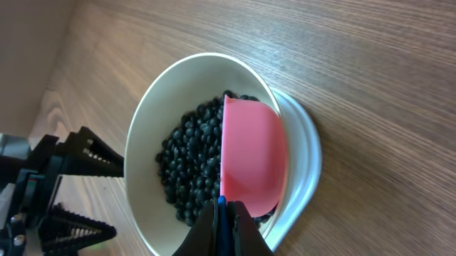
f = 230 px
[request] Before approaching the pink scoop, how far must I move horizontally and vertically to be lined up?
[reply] right 0.6 inches / up 0.5 inches
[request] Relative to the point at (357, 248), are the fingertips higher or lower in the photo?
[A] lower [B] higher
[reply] [B] higher
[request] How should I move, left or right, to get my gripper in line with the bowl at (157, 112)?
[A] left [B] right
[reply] [A] left
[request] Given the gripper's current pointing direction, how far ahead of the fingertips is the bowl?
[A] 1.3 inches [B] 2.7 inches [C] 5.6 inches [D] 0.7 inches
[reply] [C] 5.6 inches
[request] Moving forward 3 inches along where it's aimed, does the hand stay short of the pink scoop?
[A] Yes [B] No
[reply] [B] No
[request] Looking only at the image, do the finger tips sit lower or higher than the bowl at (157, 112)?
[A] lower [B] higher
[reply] [A] lower
